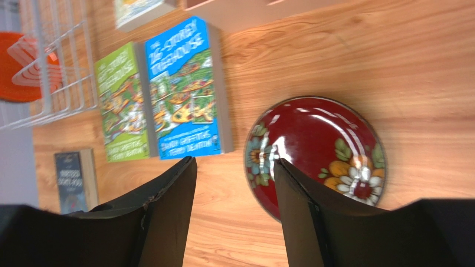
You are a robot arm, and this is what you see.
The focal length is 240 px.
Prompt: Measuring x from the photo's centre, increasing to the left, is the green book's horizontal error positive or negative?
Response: positive

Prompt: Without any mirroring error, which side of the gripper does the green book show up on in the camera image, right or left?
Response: left

